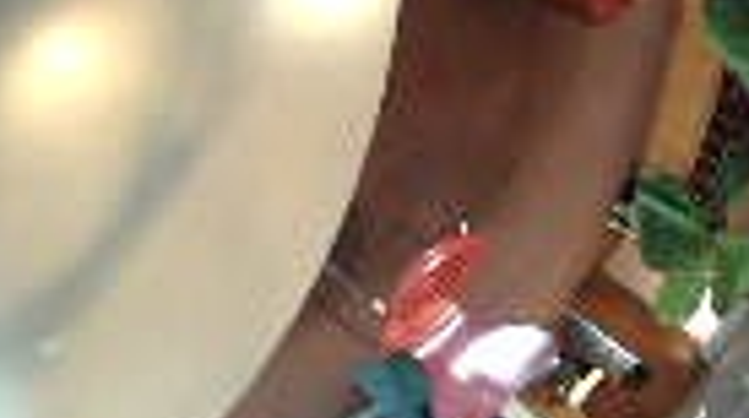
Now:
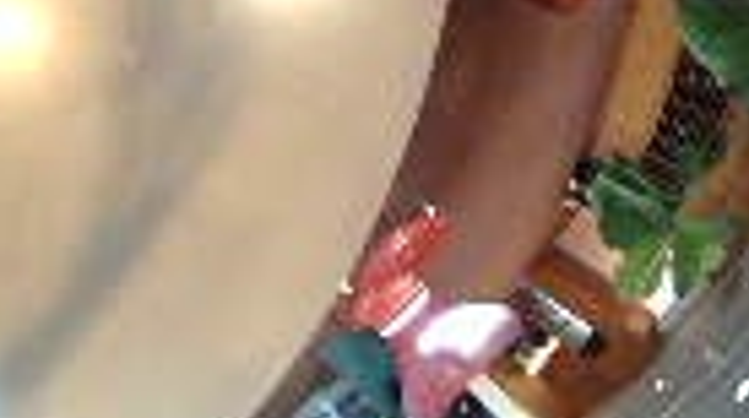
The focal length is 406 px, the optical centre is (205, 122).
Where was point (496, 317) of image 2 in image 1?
[534, 341]
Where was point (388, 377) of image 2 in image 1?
[421, 402]
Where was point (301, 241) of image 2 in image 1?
[259, 192]
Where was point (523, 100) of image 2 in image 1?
[565, 118]
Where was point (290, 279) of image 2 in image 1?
[254, 229]
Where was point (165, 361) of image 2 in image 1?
[141, 290]
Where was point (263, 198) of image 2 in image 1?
[216, 145]
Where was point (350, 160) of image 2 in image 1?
[298, 122]
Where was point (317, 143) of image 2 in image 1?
[262, 103]
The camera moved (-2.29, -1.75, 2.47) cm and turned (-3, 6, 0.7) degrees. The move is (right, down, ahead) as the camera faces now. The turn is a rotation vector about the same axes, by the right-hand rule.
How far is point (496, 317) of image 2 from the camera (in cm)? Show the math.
Match in image 1: (534, 341)
Lens distortion: too large to triangulate
Depth ~ 113.6 cm
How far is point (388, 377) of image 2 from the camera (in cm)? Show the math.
Match in image 1: (421, 402)
Lens distortion: too large to triangulate
Depth ~ 168.4 cm
